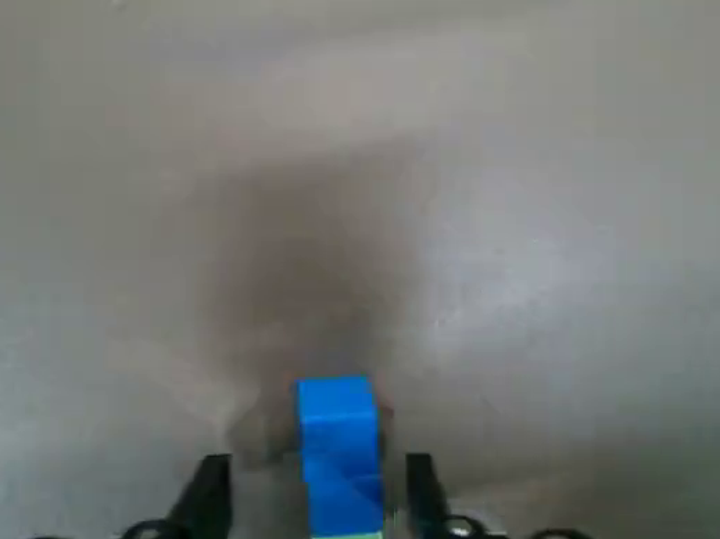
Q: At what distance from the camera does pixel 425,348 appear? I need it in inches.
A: 6.0 in
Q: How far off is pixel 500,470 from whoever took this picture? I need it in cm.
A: 16.9 cm
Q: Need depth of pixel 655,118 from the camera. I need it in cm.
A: 14.0 cm
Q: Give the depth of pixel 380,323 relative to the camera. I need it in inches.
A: 5.8 in
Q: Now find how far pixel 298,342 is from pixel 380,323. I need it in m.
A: 0.023 m
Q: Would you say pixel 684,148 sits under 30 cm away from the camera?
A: Yes
